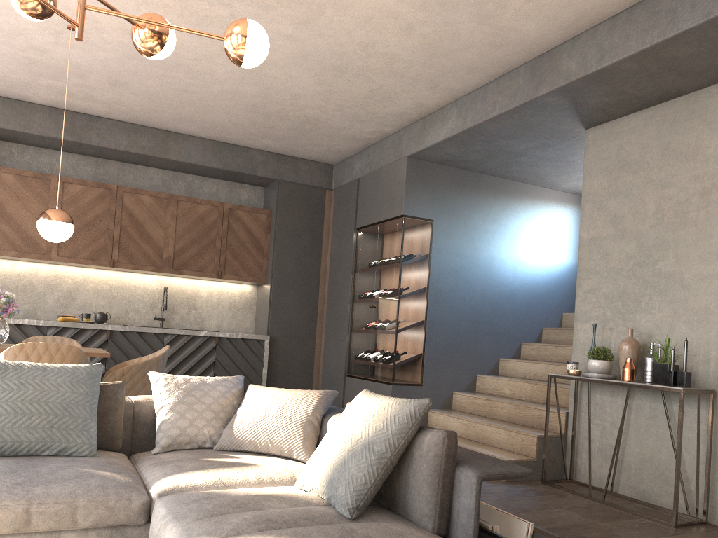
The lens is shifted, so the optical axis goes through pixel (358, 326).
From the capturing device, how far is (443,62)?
4566mm

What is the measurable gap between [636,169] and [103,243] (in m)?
5.06

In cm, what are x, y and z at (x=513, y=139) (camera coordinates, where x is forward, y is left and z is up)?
(525, -131, 158)

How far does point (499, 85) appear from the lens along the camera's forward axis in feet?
15.5

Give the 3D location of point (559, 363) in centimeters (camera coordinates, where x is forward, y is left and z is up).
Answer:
(581, -188, -35)

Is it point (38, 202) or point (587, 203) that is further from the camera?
point (38, 202)

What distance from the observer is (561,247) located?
6815 millimetres

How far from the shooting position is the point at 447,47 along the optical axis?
432cm

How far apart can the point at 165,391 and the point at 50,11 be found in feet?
5.94

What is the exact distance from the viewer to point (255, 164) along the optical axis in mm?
7013

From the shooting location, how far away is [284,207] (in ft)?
23.5

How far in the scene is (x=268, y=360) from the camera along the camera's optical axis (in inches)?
279

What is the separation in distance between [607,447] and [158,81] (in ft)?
15.3

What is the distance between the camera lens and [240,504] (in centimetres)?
215

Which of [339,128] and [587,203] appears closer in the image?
[587,203]

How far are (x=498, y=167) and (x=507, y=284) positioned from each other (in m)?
1.21

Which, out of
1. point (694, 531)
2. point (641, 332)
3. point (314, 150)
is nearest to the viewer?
point (694, 531)

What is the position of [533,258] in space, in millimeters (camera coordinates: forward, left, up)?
(6631, -1866, 717)

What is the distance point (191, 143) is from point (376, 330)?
2858mm

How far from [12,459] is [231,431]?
37.1 inches

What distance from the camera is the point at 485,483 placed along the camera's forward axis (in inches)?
177

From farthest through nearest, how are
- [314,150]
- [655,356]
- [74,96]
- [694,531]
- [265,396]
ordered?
[314,150] > [74,96] > [655,356] > [694,531] > [265,396]

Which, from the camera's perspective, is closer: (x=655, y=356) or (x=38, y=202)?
(x=655, y=356)
